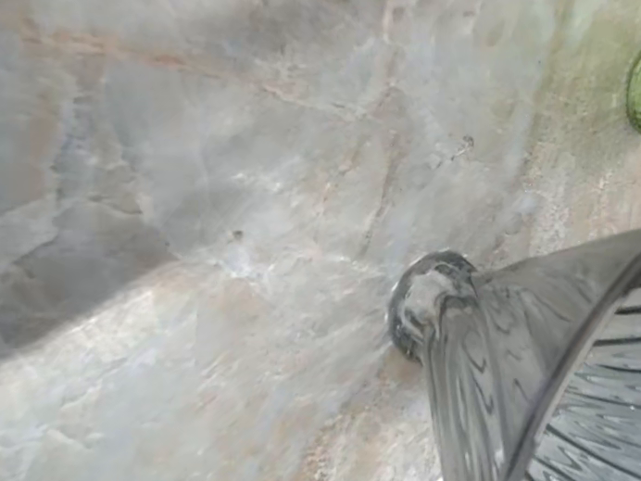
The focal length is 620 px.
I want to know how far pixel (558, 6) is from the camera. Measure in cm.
approximately 17.0 centimeters
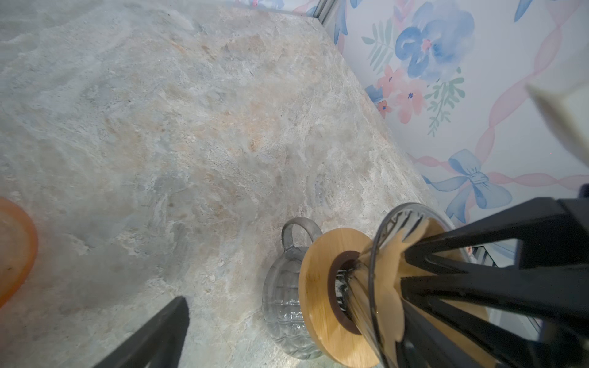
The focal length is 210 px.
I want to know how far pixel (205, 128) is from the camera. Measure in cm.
approximately 29.2 centimeters
